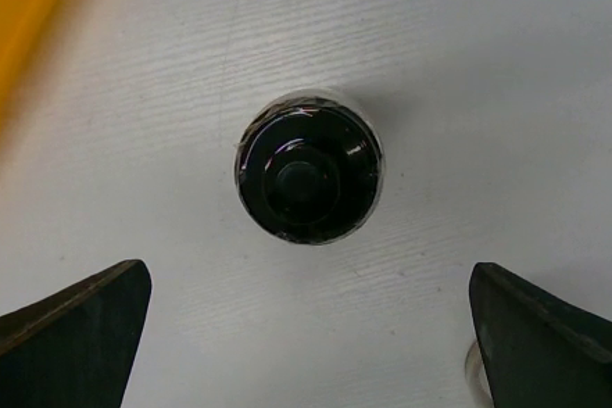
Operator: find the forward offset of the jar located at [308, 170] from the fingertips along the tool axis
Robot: 5.3 cm
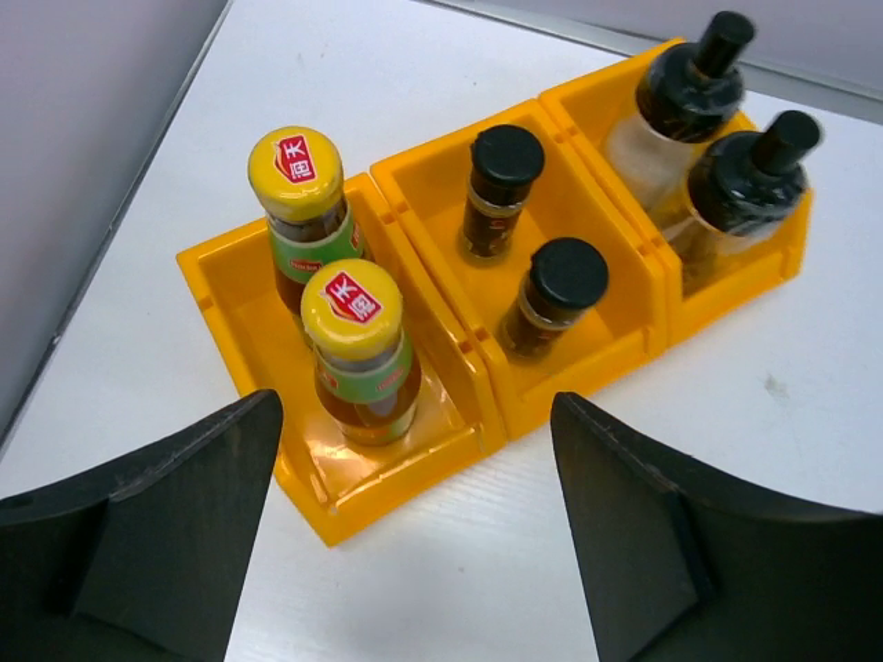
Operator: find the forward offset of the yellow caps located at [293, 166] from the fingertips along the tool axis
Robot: 8.3 cm
